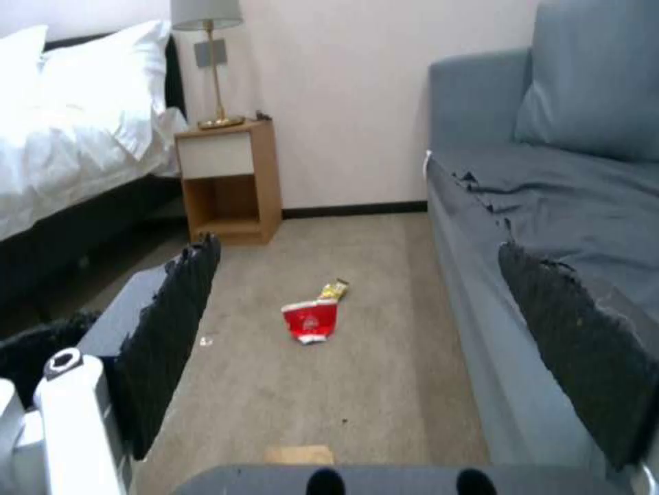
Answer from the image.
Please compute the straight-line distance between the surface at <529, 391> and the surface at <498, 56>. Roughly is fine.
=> Roughly 5 feet in a straight line.
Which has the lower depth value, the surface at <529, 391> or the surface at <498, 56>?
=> The surface at <529, 391>.
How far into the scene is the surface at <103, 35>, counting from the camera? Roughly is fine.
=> Close to 6 feet.
